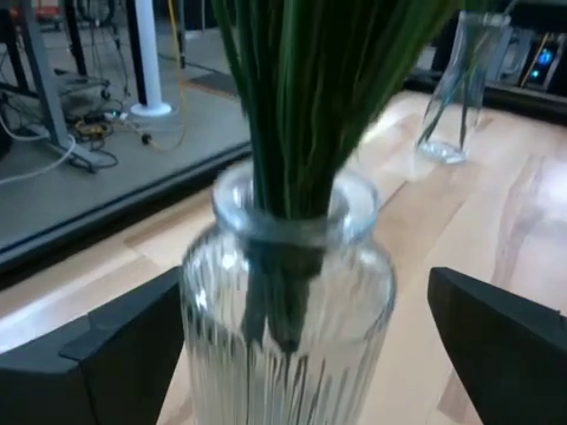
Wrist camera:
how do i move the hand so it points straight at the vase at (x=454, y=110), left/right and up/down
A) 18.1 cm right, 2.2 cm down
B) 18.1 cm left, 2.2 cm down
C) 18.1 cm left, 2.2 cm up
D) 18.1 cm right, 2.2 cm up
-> D
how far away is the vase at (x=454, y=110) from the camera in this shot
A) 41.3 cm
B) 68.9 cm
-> A
